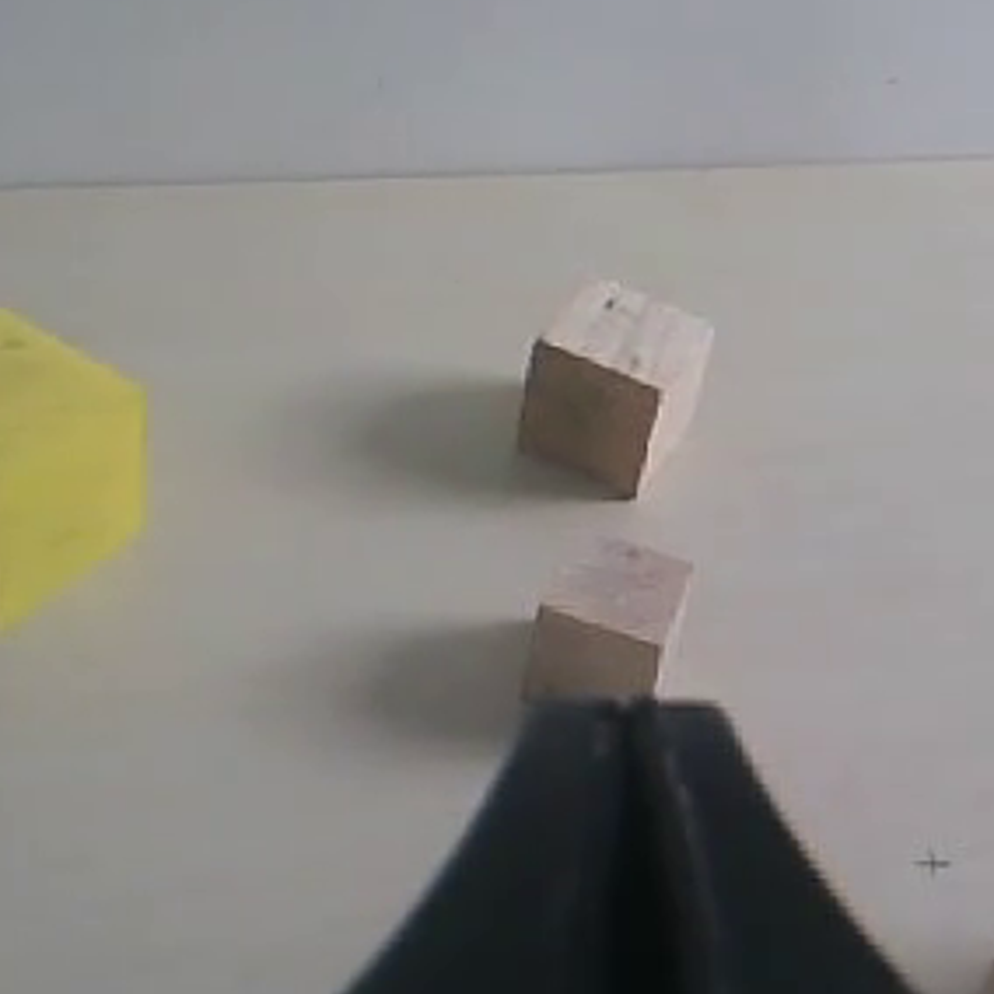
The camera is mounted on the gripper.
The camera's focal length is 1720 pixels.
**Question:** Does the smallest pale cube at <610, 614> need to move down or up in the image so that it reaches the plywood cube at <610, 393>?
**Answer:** Up.

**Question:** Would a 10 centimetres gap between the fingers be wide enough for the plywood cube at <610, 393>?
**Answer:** Yes.

